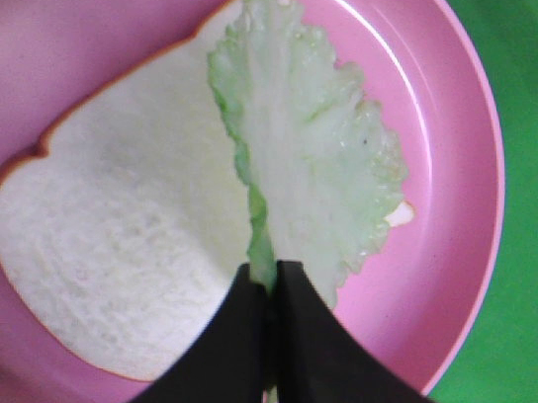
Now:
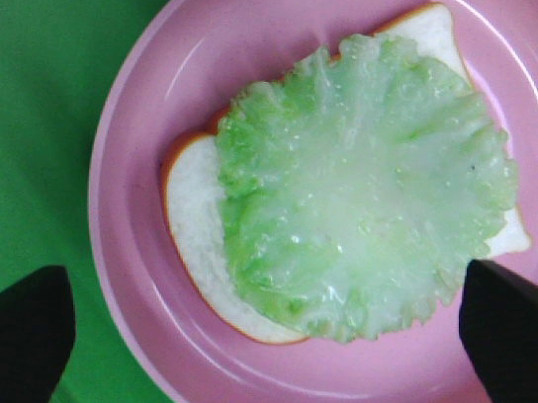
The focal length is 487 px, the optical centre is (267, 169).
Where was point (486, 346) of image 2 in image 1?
on the gripper
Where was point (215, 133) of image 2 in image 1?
[43, 156]
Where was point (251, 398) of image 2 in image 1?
out of view
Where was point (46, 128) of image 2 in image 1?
out of view
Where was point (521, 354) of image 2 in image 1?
on the gripper
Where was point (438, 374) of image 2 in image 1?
hidden
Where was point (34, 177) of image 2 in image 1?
out of view
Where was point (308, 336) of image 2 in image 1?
hidden
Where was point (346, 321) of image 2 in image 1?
hidden
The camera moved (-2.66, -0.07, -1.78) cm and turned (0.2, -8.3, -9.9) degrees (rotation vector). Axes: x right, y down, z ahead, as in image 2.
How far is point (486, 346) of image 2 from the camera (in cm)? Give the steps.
Match in image 1: it moves with the camera, so can't triangulate
Estimated depth: about 11.1 cm
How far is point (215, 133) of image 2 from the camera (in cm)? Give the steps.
Match in image 1: (43, 156)
Lens distortion: small
Corrected for the turn = (43, 156) rotated by (-0.2, 8.3, 9.9) degrees = (128, 128)
Shift in x = 128 - 215 = -87 px
Pixels from centre = 128 - 267 = -139 px
Depth = (focal length * move right - pixels from centre * move ahead) / shift = (487 * (-2.66) - (-139) * (-1.78)) / (-87) = (-1295.42 - 247.42) / (-87) = -1542.84 / (-87) = 17.7 cm
